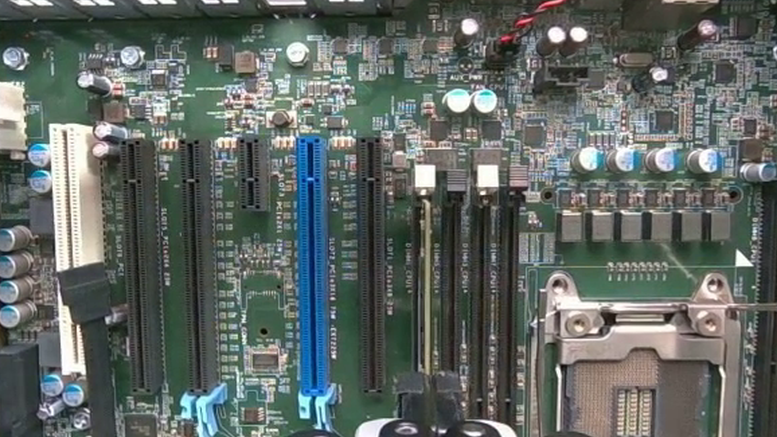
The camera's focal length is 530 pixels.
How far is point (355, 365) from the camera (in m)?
0.194
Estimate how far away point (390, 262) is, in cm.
19.2
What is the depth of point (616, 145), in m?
0.188
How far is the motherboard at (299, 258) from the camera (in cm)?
19.0
